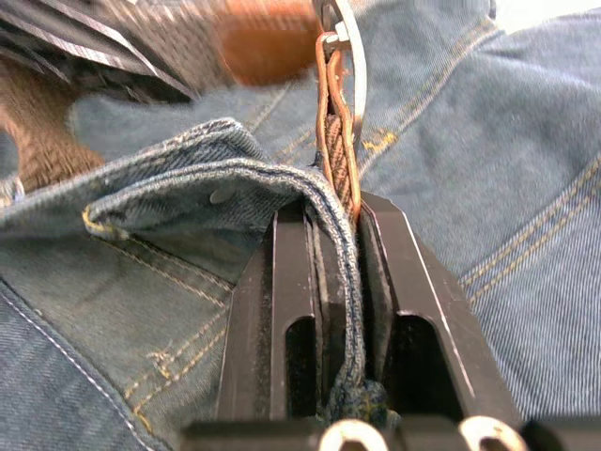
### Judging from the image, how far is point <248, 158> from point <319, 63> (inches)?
About 1.1 inches.

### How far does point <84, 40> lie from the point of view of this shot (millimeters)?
About 106 millimeters.

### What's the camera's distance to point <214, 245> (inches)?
About 4.6 inches.

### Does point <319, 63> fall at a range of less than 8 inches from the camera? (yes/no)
Yes.

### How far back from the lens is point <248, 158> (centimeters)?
About 8.7 centimeters.

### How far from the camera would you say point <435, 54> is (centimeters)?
About 20.4 centimeters.

